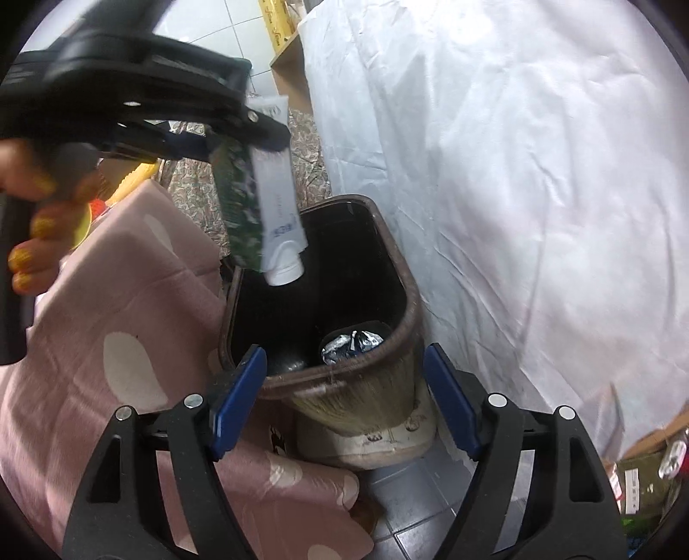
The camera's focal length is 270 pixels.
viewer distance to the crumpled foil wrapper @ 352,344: 21.2 inches
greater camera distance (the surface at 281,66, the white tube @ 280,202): the surface at 281,66
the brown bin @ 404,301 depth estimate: 9.5 inches
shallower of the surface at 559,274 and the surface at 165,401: the surface at 559,274
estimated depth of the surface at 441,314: 11.6 inches
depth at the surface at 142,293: 7.1 inches
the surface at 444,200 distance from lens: 8.3 inches
